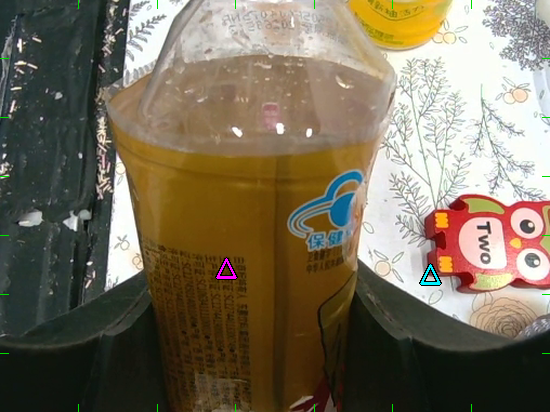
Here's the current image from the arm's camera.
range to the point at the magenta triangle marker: 8 cm.
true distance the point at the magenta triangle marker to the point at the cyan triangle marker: 20 cm.
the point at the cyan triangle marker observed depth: 25 cm.
